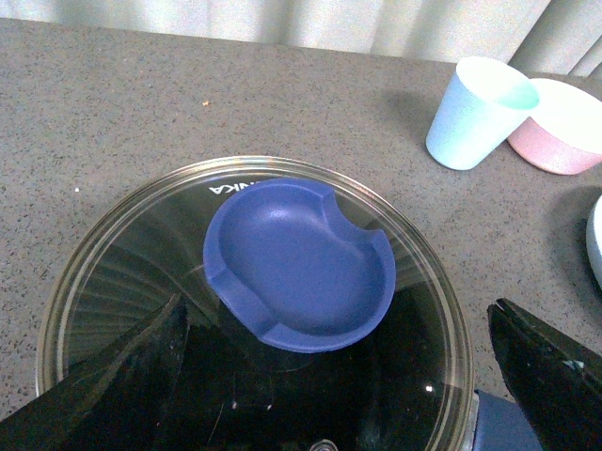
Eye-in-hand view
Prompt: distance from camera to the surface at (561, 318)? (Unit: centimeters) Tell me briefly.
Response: From the viewpoint of this photo, the surface at (561, 318) is 28.8 centimetres away.

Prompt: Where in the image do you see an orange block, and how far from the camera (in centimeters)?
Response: I can't find the orange block in this picture.

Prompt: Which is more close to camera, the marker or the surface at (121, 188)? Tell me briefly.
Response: This photo doesn't show any marker.

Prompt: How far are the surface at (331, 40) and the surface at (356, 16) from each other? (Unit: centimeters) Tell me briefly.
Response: As the crow flies, the surface at (331, 40) to the surface at (356, 16) is 3.9 centimetres.

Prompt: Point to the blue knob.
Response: (299, 266)

